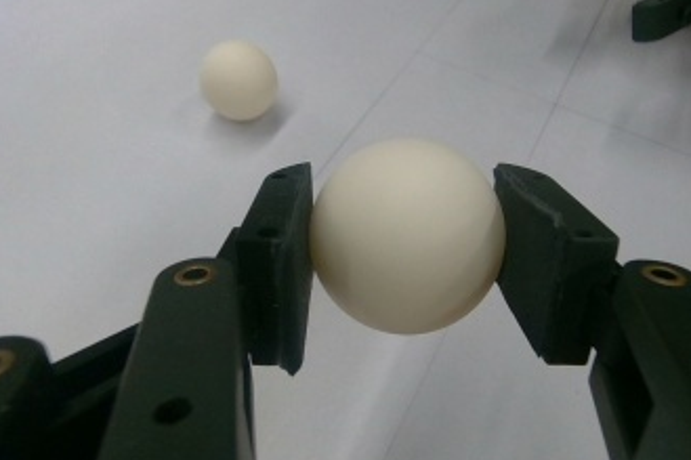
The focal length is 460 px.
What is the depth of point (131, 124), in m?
0.247
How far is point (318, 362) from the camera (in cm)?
18.3
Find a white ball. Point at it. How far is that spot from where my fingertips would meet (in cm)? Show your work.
Where the fingertips would meet: at (393, 221), depth ≈ 10.8 cm
White ball: at (238, 76), depth ≈ 22.4 cm
Forward = object depth − fingertip depth = 22.4 − 10.8 = 11.6 cm
Right of the fingertips ≈ -7.1 cm
Down from the fingertips ≈ -7.7 cm
Total distance = √(forward² + right² + down²) = √(11.6² + (-7.1)² + (-7.7)²) = 15.6 cm
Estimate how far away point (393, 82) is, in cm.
27.6
